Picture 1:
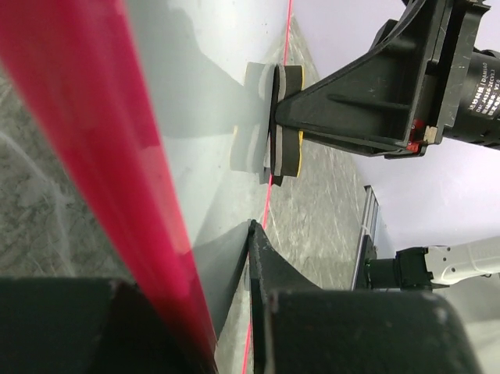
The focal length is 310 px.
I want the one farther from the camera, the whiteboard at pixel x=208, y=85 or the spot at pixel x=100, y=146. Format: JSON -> {"result": "whiteboard at pixel x=208, y=85"}
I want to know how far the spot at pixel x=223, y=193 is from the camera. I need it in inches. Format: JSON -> {"result_in": 4.0}
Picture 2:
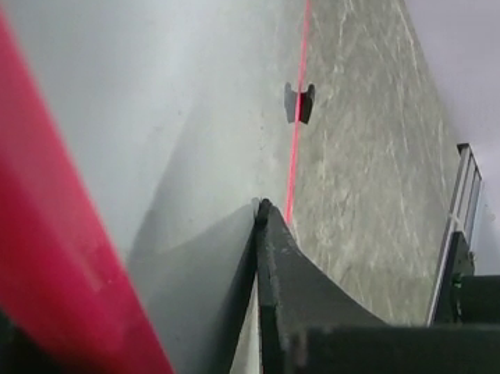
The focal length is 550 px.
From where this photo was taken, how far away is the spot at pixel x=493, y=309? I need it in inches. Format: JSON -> {"result_in": 24.4}
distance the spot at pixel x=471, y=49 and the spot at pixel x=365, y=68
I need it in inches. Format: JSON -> {"result_in": 11.2}
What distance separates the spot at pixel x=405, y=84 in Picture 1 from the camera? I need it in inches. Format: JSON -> {"result_in": 7.3}
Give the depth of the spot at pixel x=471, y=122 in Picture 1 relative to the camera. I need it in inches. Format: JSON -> {"result_in": 7.7}
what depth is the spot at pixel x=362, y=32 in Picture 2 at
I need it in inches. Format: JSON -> {"result_in": 22.5}
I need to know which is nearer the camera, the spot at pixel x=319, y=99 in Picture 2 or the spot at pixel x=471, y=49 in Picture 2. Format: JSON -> {"result": "spot at pixel x=319, y=99 in Picture 2"}
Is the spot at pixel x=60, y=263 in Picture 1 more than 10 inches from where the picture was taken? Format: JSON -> {"result": false}
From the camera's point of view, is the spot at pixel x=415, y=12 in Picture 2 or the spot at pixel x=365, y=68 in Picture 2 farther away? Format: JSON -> {"result": "spot at pixel x=415, y=12 in Picture 2"}
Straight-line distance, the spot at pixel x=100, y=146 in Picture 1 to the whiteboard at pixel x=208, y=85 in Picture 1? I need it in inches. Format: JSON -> {"result_in": 1.8}
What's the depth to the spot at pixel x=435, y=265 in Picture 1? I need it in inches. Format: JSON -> {"result_in": 21.5}
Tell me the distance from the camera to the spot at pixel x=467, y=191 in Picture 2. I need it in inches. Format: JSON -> {"result_in": 31.8}
